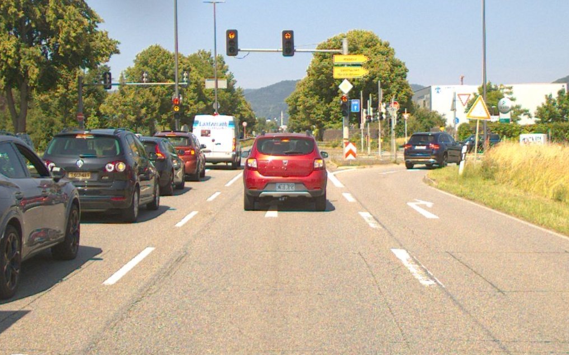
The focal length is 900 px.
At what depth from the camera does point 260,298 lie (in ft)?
27.9

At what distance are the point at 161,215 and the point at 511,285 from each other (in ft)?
30.3

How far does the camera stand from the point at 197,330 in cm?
722

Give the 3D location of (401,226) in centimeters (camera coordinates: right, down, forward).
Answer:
(199, 80, 1534)

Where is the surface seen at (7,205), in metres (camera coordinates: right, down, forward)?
(-2.54, 0.24, 8.36)

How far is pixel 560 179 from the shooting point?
2343 cm

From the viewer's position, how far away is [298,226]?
1525cm

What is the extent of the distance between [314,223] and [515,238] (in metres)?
3.72

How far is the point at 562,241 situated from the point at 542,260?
2.14 meters

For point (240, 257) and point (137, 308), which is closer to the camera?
point (137, 308)

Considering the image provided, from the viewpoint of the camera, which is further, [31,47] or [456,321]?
[31,47]

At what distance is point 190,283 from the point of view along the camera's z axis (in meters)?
9.47

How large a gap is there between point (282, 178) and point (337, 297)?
9.54 meters

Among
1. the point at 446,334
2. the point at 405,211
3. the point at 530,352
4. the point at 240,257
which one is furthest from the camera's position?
the point at 405,211

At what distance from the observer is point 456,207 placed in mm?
19374

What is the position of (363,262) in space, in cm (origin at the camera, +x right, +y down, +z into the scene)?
(97, 100, 1117)

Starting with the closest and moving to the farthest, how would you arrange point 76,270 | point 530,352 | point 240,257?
1. point 530,352
2. point 76,270
3. point 240,257

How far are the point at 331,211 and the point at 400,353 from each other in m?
12.1

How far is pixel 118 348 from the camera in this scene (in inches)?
268

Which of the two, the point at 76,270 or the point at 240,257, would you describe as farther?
the point at 240,257

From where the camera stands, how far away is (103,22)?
238 ft

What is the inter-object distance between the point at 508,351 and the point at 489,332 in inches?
20.2

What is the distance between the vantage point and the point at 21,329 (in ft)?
23.8
